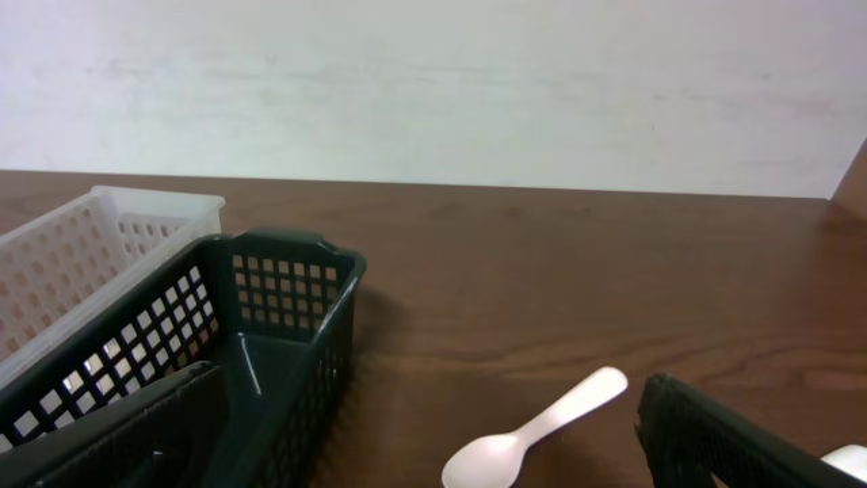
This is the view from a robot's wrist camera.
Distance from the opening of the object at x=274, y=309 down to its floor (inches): 3.4 inches
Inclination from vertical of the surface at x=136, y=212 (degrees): 6°
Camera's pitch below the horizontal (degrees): 31°
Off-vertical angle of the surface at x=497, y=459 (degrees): 84°
